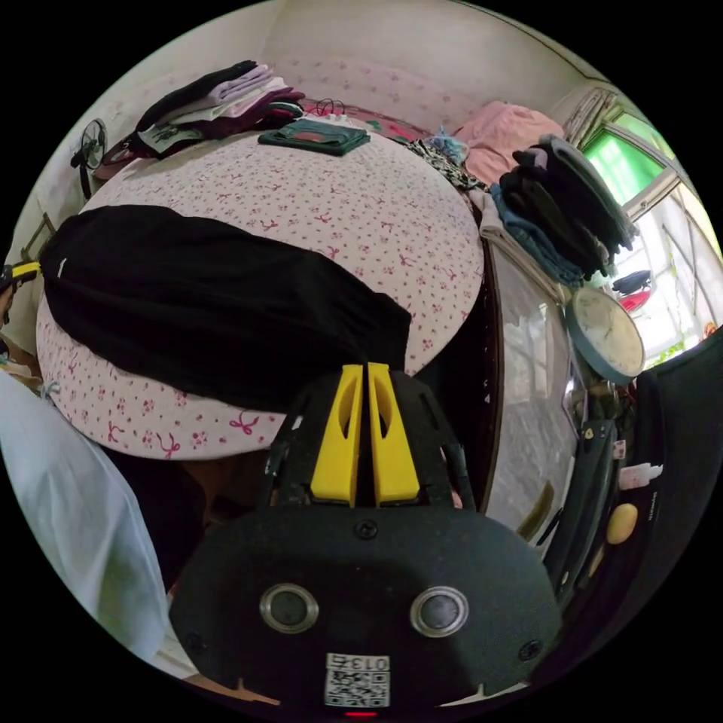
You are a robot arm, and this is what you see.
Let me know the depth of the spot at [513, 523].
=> ~20.5 cm
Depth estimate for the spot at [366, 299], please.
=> ~24.4 cm
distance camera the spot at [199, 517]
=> ~22.7 cm
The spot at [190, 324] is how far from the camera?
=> ~17.5 cm
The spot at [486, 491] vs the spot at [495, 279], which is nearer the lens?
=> the spot at [486, 491]
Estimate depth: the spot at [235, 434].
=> ~17.5 cm
